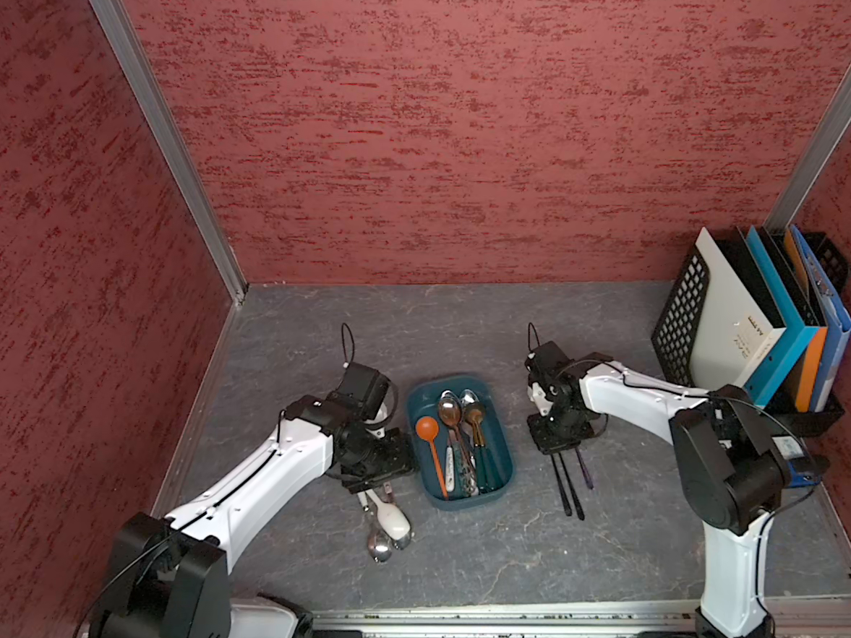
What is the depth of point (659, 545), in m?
0.865
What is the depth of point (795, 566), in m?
0.845
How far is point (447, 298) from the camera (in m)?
1.219
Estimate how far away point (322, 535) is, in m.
0.869
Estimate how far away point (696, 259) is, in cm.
92.7
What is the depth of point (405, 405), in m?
0.956
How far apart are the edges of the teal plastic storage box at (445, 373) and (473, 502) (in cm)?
23.8
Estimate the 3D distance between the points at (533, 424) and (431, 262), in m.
0.496
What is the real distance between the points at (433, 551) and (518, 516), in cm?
15.5
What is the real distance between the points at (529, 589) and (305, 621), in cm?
34.2
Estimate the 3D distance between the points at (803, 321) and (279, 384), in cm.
92.8
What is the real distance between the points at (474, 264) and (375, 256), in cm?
22.8
